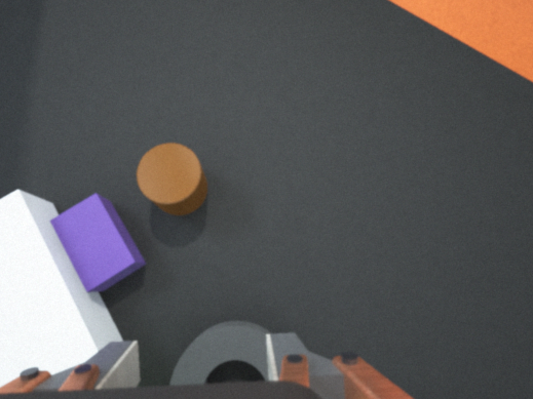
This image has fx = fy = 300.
- Which way should I jog the tool to line it up with the cylinder, left or right?
- left
- Is the closest approach of the TCP's axis to point [197, 345] within 3.1 centimetres? Reply YES or NO.
- YES
- Operator question: is the block @ [22, 290] to the gripper's left in this view? Reply YES or NO.
- YES
- What is the remaining forward travel for the fingers to reach the block @ [97, 243]?
- 5.3 centimetres
- how to center the jaws on the block @ [97, 243]? left or right, up or down, how much
- left by 6.4 centimetres; up by 3.4 centimetres
